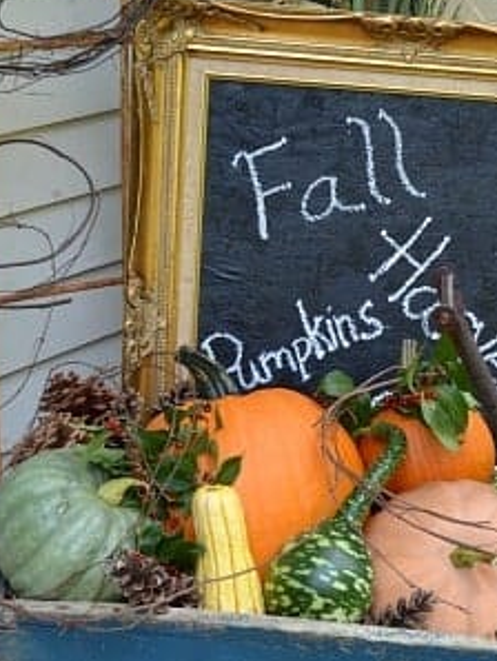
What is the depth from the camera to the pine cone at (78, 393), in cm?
210.5
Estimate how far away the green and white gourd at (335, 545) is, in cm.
192.0
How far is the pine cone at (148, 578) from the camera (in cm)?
179.4
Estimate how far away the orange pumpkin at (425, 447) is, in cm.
219.1
